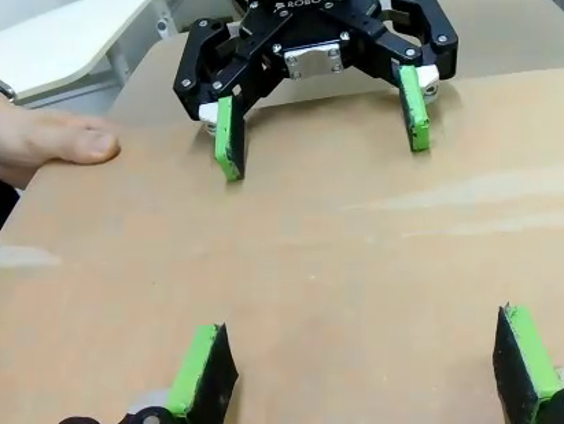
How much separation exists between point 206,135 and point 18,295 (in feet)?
0.460

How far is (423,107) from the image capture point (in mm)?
222

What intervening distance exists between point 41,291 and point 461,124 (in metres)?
0.223

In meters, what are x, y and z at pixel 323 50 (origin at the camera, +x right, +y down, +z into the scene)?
(0.021, -0.085, 0.253)

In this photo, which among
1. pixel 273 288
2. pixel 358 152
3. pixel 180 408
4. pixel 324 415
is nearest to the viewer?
pixel 180 408

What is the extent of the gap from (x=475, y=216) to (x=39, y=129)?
27.8cm

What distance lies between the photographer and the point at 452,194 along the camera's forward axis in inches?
8.07

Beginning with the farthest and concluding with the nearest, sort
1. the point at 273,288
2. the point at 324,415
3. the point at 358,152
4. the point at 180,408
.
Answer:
the point at 358,152 → the point at 273,288 → the point at 324,415 → the point at 180,408

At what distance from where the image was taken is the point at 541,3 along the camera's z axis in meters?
0.556

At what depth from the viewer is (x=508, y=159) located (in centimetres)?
21.2

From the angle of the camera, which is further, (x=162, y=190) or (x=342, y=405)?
(x=162, y=190)

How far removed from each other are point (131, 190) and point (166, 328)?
111 millimetres

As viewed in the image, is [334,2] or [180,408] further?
[334,2]

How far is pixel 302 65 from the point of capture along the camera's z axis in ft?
0.858

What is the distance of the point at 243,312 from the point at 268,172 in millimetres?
93

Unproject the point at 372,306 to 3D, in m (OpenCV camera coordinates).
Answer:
(0.030, 0.032, 0.163)

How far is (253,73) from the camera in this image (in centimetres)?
26.1

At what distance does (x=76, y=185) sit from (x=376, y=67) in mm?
187

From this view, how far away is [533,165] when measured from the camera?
0.205 meters

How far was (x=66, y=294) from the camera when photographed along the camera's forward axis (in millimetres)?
211

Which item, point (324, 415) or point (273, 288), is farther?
point (273, 288)

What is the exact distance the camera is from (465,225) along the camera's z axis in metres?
0.187

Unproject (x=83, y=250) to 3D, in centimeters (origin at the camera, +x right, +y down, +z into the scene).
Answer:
(-9.9, 2.0, 23.4)
